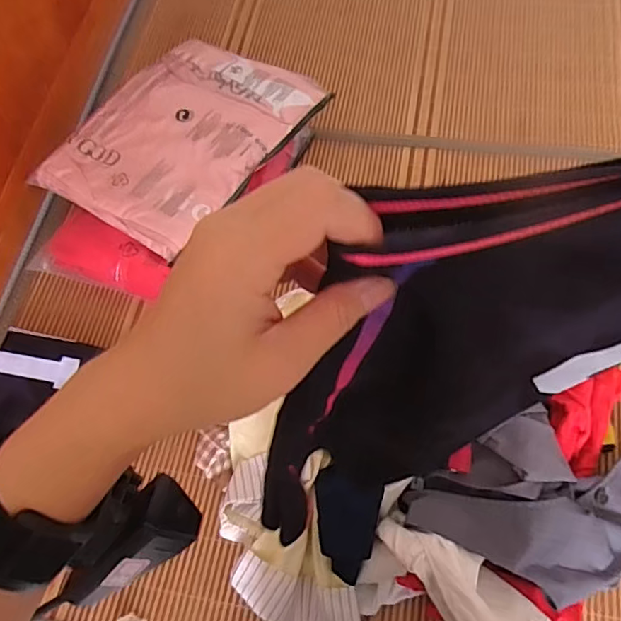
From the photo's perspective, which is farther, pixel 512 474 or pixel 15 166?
pixel 15 166

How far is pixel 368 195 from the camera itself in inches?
7.40

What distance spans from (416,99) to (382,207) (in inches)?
37.81

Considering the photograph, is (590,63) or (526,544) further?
(590,63)

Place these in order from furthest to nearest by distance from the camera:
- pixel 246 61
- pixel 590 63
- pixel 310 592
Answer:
pixel 590 63 → pixel 246 61 → pixel 310 592

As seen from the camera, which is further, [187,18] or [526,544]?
[187,18]

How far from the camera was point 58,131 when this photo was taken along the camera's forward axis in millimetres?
964

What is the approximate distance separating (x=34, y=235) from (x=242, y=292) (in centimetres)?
89.2

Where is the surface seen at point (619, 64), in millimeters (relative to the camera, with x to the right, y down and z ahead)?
(603, -481, 1062)

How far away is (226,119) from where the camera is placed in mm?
890

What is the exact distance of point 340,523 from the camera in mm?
643

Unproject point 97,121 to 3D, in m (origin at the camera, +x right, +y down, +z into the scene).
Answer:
(-0.341, -0.303, 0.871)

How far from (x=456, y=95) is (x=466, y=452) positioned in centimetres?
72.0

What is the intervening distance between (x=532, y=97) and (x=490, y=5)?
271 mm

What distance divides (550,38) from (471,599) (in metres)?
1.063

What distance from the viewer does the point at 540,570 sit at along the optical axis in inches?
24.02

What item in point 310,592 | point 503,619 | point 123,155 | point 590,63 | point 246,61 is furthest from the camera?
point 590,63

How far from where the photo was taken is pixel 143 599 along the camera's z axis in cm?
72.3

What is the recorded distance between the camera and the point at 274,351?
19.4 centimetres

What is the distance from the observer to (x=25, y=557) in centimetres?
21.0

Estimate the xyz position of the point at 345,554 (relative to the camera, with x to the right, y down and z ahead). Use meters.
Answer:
(0.042, 0.291, 0.648)

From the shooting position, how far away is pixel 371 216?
0.608 ft

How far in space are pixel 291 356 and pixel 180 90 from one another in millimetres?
840
